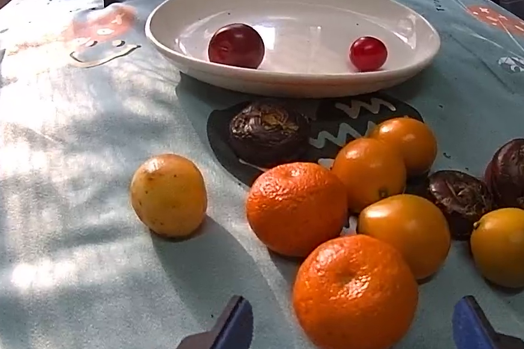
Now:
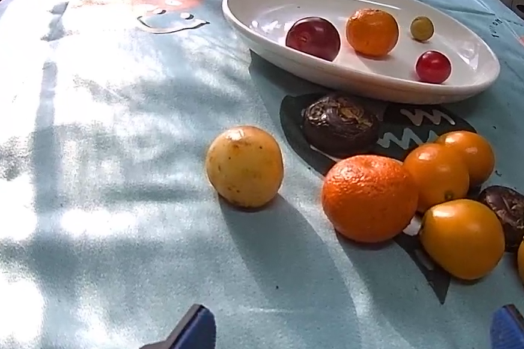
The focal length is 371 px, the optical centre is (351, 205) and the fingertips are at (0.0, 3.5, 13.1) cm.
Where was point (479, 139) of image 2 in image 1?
[416, 124]
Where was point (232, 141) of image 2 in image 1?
[147, 174]
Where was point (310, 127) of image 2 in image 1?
[236, 141]
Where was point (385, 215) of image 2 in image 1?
[309, 227]
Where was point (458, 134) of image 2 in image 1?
[394, 122]
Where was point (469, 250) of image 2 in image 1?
[408, 249]
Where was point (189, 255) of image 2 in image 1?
[125, 294]
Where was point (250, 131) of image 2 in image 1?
[165, 160]
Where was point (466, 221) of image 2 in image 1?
[402, 219]
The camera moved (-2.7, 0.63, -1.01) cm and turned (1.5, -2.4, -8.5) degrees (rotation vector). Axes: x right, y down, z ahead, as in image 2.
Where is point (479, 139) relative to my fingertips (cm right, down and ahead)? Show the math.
In image 1: (416, 124)
Lens distortion: too large to triangulate
Depth ≈ 21.4 cm
Right of the camera ≈ 7.8 cm
Down from the camera ≈ -4.0 cm
From the fingertips = (right, down, depth) - fingertips = (7.8, -4.0, 21.4) - (0.0, 3.5, 13.1) = (7.8, -7.5, 8.3) cm
Between the fingers? no
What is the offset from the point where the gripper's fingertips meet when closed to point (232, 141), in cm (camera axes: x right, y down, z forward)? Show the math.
In image 1: (147, 174)
Lens distortion: too large to triangulate
Depth ≈ 15.6 cm
Right of the camera ≈ -5.3 cm
Down from the camera ≈ -2.8 cm
From the fingertips = (right, down, depth) - fingertips = (-5.3, -2.8, 15.6) - (0.0, 3.5, 13.1) = (-5.3, -6.3, 2.5) cm
Between the fingers? no
